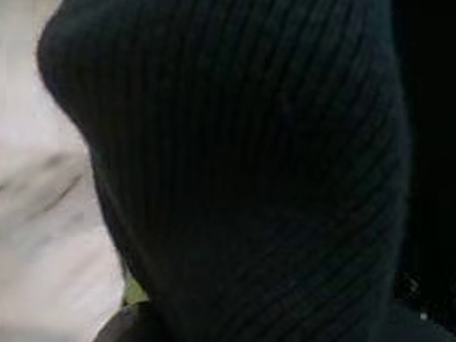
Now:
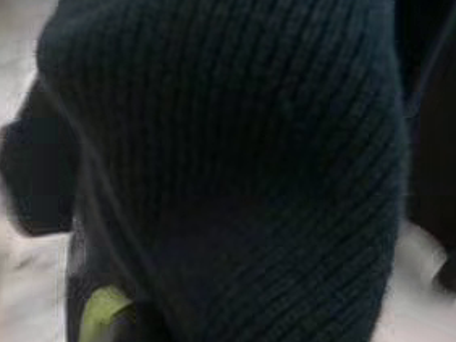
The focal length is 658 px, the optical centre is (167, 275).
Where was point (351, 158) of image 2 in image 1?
on the gripper
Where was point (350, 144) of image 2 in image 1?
on the gripper
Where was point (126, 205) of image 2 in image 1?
on the gripper
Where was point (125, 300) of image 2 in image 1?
on the gripper
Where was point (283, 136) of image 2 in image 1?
on the gripper
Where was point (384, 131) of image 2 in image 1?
on the gripper
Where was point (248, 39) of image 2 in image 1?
on the gripper
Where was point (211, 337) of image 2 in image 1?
on the gripper
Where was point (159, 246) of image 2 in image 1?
on the gripper
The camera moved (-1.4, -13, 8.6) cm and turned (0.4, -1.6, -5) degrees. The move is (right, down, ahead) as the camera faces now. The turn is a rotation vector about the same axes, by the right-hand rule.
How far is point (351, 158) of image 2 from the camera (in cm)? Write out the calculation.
In image 1: it moves with the camera, so can't triangulate
Estimated depth ≈ 5.8 cm
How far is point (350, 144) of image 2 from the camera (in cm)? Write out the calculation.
In image 1: it moves with the camera, so can't triangulate
Estimated depth ≈ 5.8 cm
